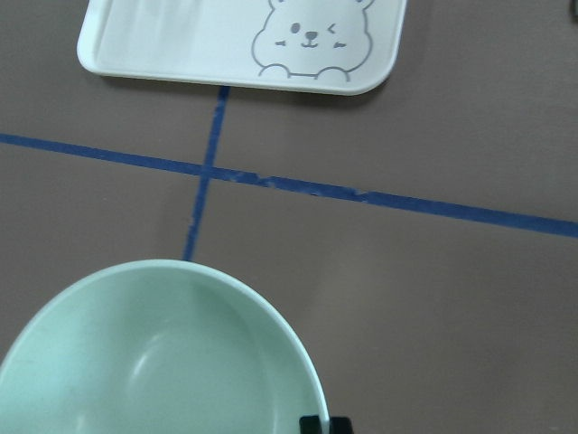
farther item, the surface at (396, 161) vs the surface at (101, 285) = surface at (396, 161)
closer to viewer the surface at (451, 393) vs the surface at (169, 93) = surface at (451, 393)
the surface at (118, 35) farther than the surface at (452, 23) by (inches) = 3.8
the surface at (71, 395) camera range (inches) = 7.4
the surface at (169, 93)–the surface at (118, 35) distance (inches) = 3.6
